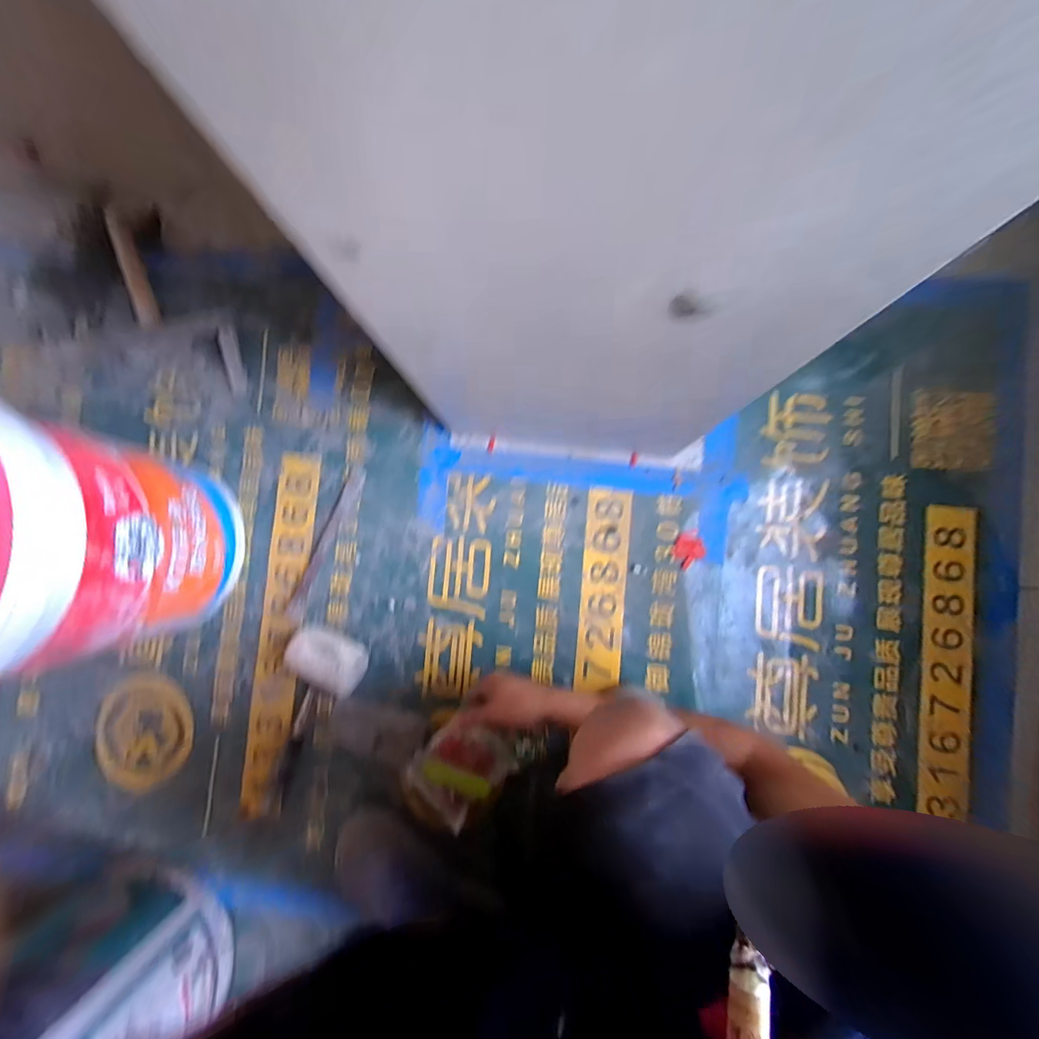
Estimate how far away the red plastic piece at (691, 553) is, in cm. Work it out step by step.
Opposite edges: (672, 558), (702, 539)
Real size ≈ 5.2 cm
Size in pixels = √((702 − 672)² + (558 − 539)²) = 36 px
Focal length ≈ 440 px
Depth = focal length × real size ÷ size in pixels = 440 × 5.2 ÷ 36 = 63.6 cm
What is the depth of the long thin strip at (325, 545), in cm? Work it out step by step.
Opposite edges: (363, 468), (289, 621)
Real size ≈ 26.6 cm
Size in pixels = √((363 − 289)² + (621 − 468)²) = 170 px
Depth = focal length × real size ÷ size in pixels = 440 × 26.6 ÷ 170 = 68.8 cm
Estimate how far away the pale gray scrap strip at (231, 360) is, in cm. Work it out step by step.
Opposite edges: (223, 325), (240, 395)
Real size ≈ 11.5 cm
Size in pixels = √((240 − 223)² + (395 − 325)²) = 72 px
Depth = focal length × real size ÷ size in pixels = 440 × 11.5 ÷ 72 = 70.3 cm
